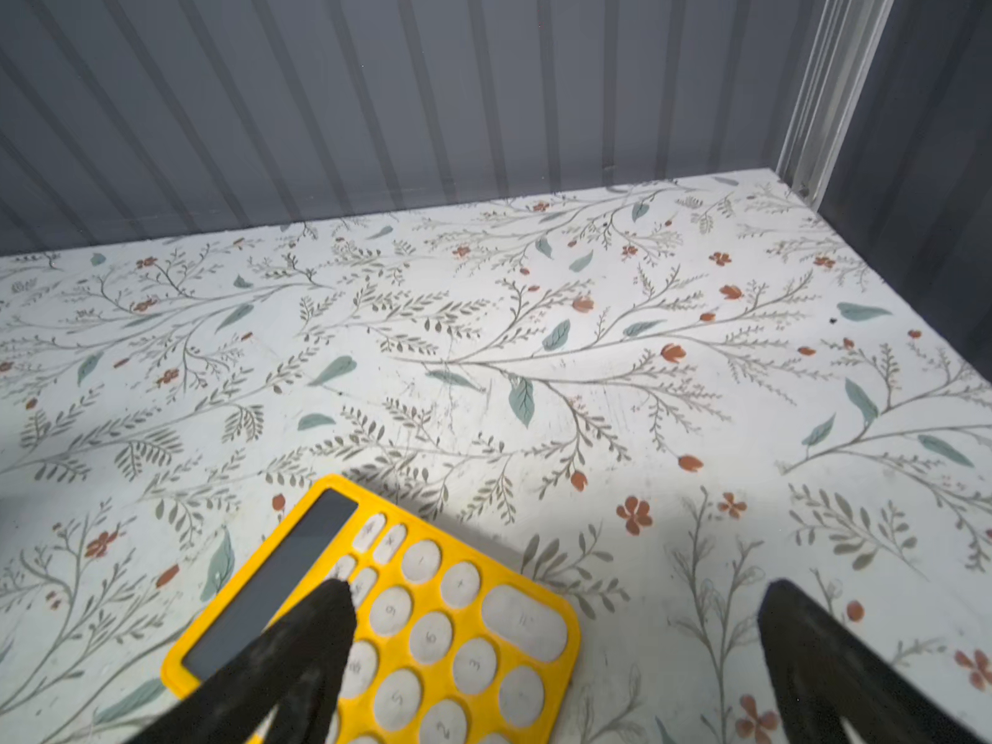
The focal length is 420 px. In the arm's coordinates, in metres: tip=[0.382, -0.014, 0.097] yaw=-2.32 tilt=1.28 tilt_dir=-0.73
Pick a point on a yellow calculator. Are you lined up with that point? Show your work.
Yellow calculator: pixel (464, 650)
Where the gripper would land, going straight down: (565, 685)
Offset right in the picture ~ -0.037 m
Offset up in the picture ~ 0.011 m
Picture right, in the arm's axes = (cos(yaw), sin(yaw)) = (cos(-2.32), sin(-2.32)) = (-0.681, -0.732)
Picture up, in the arm's axes = (-sin(yaw), cos(yaw)) = (0.732, -0.681)
Move = offset right * picture right + offset up * picture up = -0.037 * (-0.681, -0.732) + 0.011 * (0.732, -0.681) = (0.033, 0.020) m
Target = tip + move = (0.382, -0.014) + (0.033, 0.020) = (0.415, 0.006) m
Distance to move = sqrt(0.033**2 + 0.020**2) = 0.039 m
Lined up (within 0.02 m)? 0.039 >= 0.02, so no
